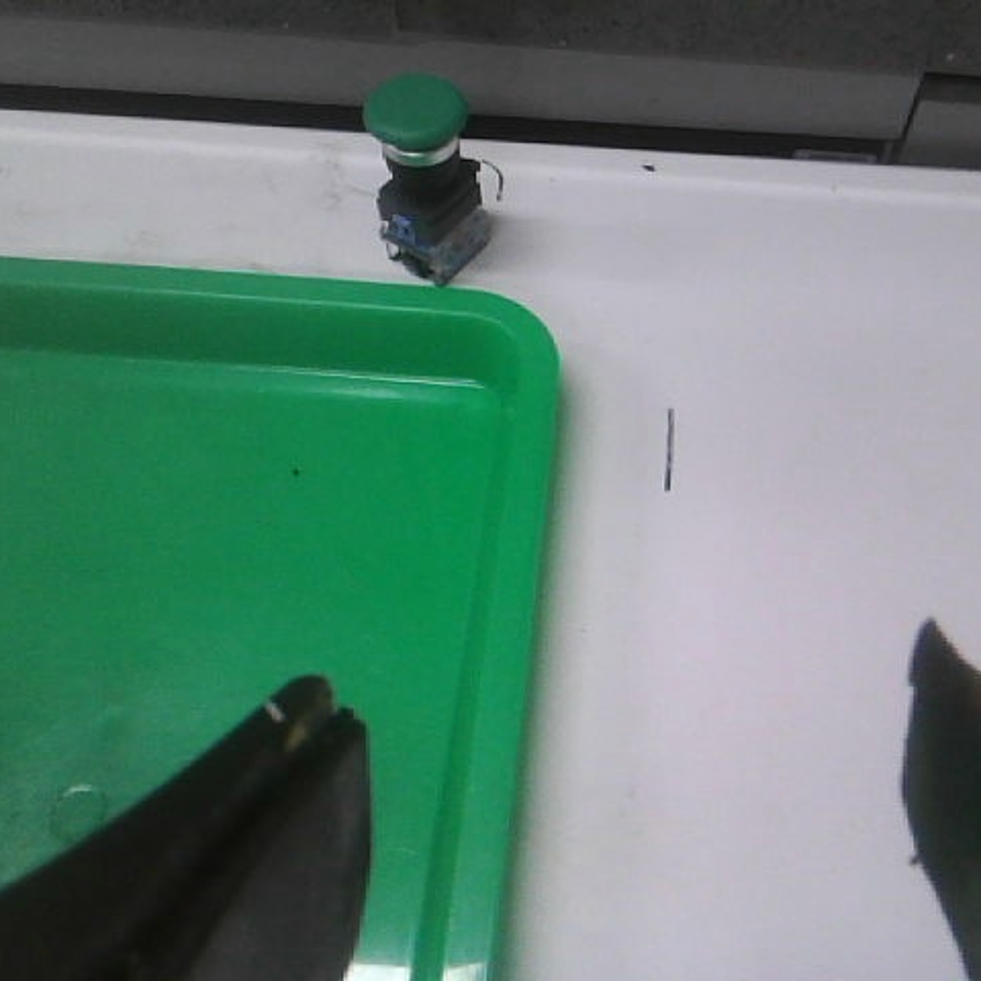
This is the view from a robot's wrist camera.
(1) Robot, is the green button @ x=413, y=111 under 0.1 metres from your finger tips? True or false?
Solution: False.
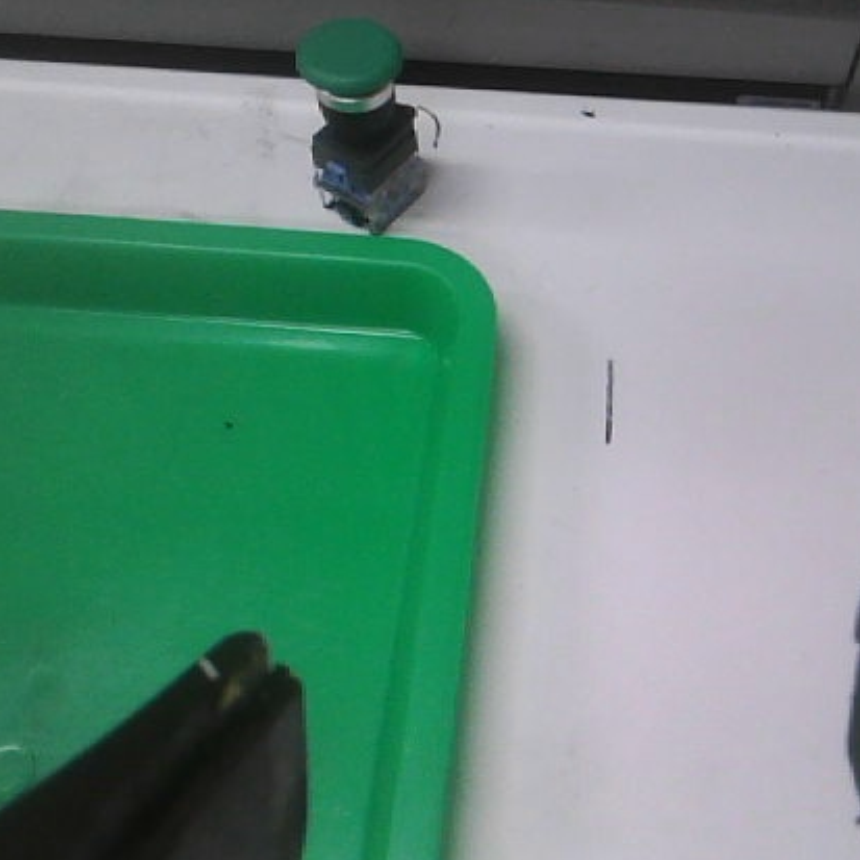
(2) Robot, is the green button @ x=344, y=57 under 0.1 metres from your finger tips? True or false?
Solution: False.
